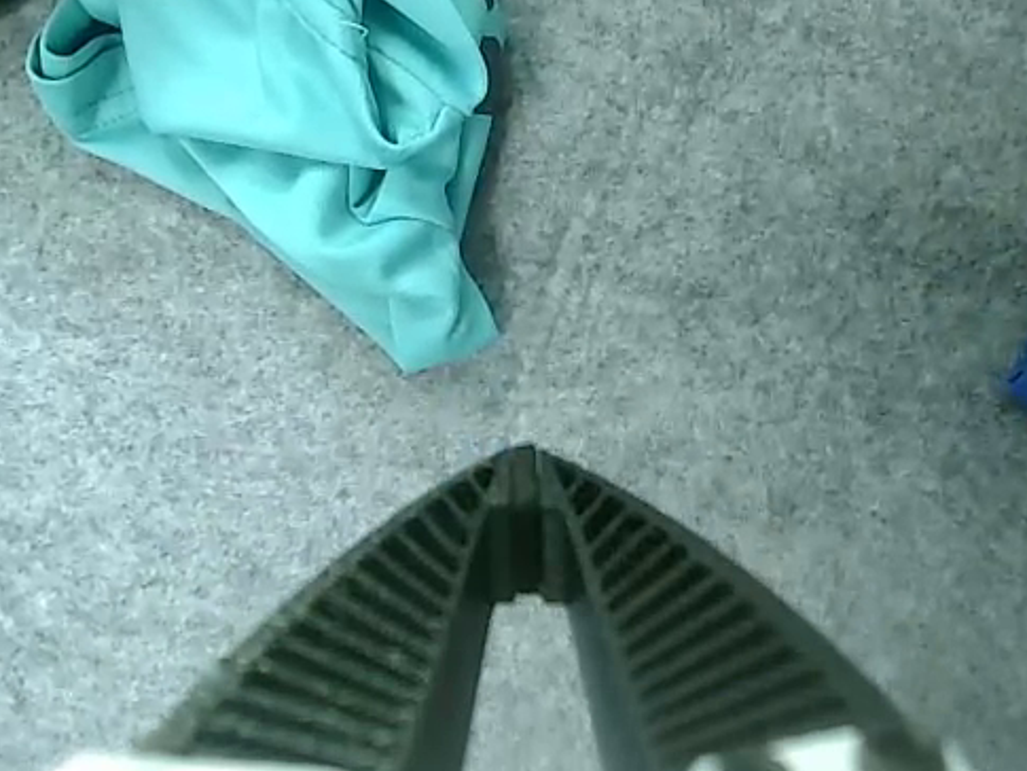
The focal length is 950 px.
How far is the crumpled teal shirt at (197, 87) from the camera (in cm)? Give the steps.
True size: about 12.2 cm
Edge pixels: (34, 87), (494, 87)
Apparent size = 494 - 34 = 460 px
Depth = focal length * true size / apparent size = 950 * 12.2 / 460 = 25.2 cm
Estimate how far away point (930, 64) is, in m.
0.27
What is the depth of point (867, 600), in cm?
26.9
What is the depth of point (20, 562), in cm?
27.8
